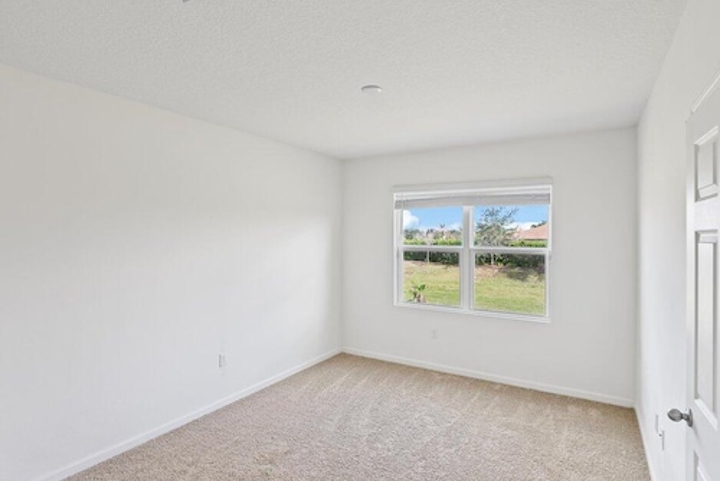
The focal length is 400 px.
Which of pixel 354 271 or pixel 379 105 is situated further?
pixel 354 271

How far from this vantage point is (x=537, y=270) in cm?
398

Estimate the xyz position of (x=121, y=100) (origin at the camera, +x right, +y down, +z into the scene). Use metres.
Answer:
(-1.66, -0.98, 2.87)

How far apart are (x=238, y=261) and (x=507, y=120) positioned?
8.68 feet

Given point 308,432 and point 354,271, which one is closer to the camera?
point 308,432

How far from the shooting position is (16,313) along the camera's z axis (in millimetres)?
2339

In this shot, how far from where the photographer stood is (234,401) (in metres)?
3.63

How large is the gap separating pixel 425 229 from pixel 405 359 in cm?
152

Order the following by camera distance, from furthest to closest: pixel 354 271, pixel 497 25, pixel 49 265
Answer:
pixel 354 271 > pixel 49 265 > pixel 497 25

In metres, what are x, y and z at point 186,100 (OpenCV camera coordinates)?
(-1.22, -0.99, 2.90)

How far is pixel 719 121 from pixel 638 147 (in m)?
2.57

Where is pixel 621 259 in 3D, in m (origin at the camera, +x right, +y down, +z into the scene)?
(2.31, 0.17, 3.51)

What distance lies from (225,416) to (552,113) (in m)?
3.58

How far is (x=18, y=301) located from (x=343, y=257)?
327 cm

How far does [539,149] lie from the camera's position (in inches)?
153

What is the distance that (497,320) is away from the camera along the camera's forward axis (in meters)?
4.12

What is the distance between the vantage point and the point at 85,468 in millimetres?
2606

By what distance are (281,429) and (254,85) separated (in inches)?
98.4

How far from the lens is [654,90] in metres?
2.49

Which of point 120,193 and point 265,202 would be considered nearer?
point 120,193

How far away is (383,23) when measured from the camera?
183 centimetres

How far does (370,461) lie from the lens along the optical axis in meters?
2.68

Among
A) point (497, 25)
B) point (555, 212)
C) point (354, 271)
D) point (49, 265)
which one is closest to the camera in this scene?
point (497, 25)
